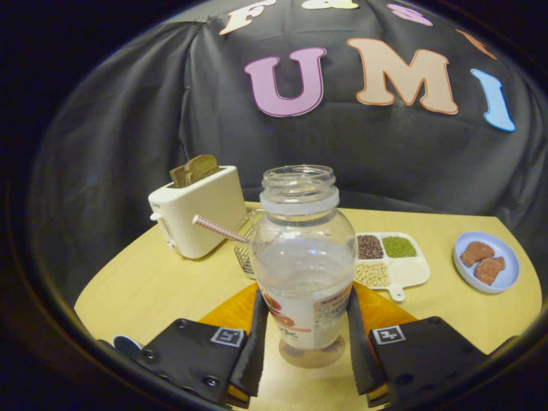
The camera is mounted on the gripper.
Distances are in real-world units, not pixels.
1. Could you work out the distance between pixel [379, 202] and pixel [252, 210]?
Looks like 16.8 inches.
2. How far is pixel [269, 256] from pixel [315, 237]?
About 1.0 inches.
3. What's the distance to pixel [303, 299] from the camera position?
Maybe 3.4 inches.
4. Estimate the extra distance from the camera to pixel [330, 162] compared with pixel [269, 256].
Roughly 19.6 inches.
